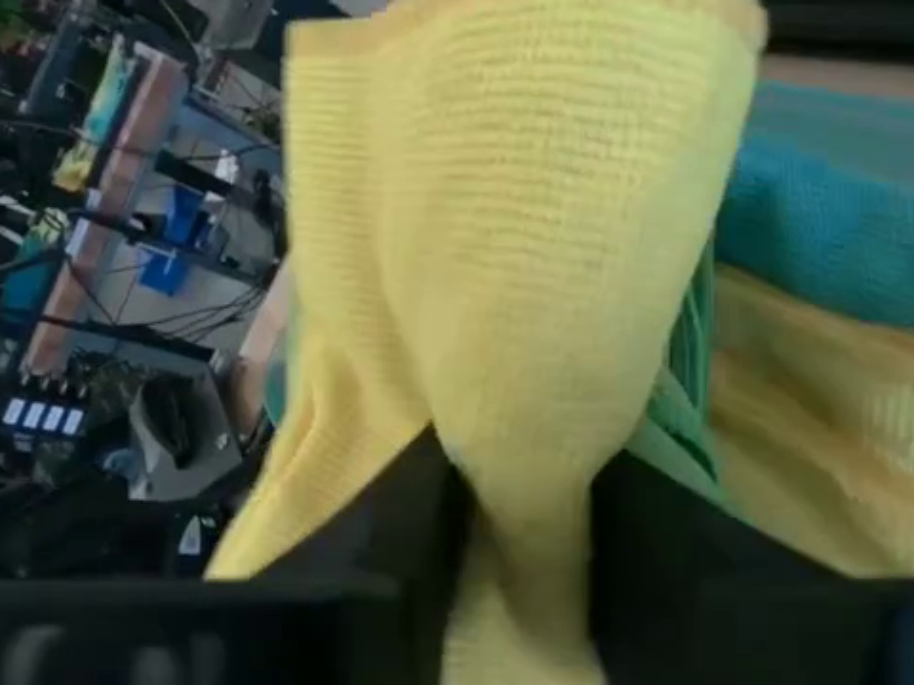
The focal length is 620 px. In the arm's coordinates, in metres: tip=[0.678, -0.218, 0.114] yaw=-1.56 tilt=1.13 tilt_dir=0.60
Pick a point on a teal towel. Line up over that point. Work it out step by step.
Teal towel: at (863, 236)
Spot straight below the gripper: (516, 445)
Error right in the image: about 0.051 m
Error up in the image: about 0.041 m
Image right, in the arm's axes = (cos(yaw), sin(yaw)) = (cos(-1.56), sin(-1.56)) = (0.011, -1.000)
Image up, in the arm's axes = (-sin(yaw), cos(yaw)) = (1.000, 0.011)
Move = error right * image right + error up * image up = 0.051 * (0.011, -1.000) + 0.041 * (1.000, 0.011) = (0.042, -0.051) m
Target = tip + move = (0.678, -0.218) + (0.042, -0.051) = (0.720, -0.269) m
Distance to move = sqrt(0.042^2 + (-0.051)^2) = 0.066 m
Lined up to begin with (within 0.02 m)? 0.066 >= 0.02, so no
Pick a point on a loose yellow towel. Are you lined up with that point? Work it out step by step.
Loose yellow towel: at (520, 250)
Spot straight below the gripper: (516, 445)
Error right in the image: about 0.032 m
Error up in the image: about 0.011 m
Image right, in the arm's axes = (cos(yaw), sin(yaw)) = (cos(-1.56), sin(-1.56)) = (0.011, -1.000)
Image up, in the arm's axes = (-sin(yaw), cos(yaw)) = (1.000, 0.011)
Move = error right * image right + error up * image up = 0.032 * (0.011, -1.000) + 0.011 * (1.000, 0.011) = (0.011, -0.032) m
Target = tip + move = (0.678, -0.218) + (0.011, -0.032) = (0.689, -0.250) m
Distance to move = sqrt(0.011^2 + (-0.032)^2) = 0.034 m
Lined up (within 0.02 m)? 0.034 >= 0.02, so no
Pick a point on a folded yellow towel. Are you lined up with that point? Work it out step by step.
Folded yellow towel: at (844, 408)
Spot straight below the gripper: (516, 445)
Error right in the image: about 0.037 m
Error up in the image: about 0.010 m
Image right, in the arm's axes = (cos(yaw), sin(yaw)) = (cos(-1.56), sin(-1.56)) = (0.011, -1.000)
Image up, in the arm's axes = (-sin(yaw), cos(yaw)) = (1.000, 0.011)
Move = error right * image right + error up * image up = 0.037 * (0.011, -1.000) + 0.010 * (1.000, 0.011) = (0.010, -0.037) m
Target = tip + move = (0.678, -0.218) + (0.010, -0.037) = (0.688, -0.255) m
Distance to move = sqrt(0.010^2 + (-0.037)^2) = 0.038 m
Lined up (within 0.02 m)? 0.038 >= 0.02, so no
